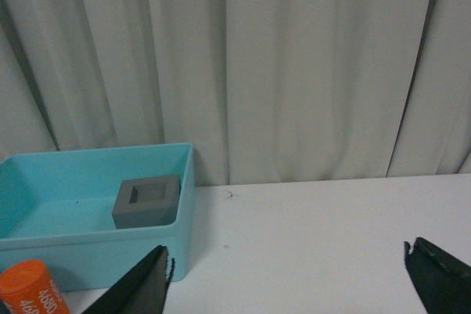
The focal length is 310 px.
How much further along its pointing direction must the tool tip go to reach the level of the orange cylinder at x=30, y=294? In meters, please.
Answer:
about 0.141 m
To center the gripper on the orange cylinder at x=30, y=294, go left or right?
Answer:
left
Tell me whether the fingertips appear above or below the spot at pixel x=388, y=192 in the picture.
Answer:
below
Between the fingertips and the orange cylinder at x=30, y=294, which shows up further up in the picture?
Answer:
the fingertips
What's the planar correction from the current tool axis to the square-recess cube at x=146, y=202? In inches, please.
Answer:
6.1 in to the left / 7.0 in down
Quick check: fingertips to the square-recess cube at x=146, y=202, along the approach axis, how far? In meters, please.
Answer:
about 0.285 m
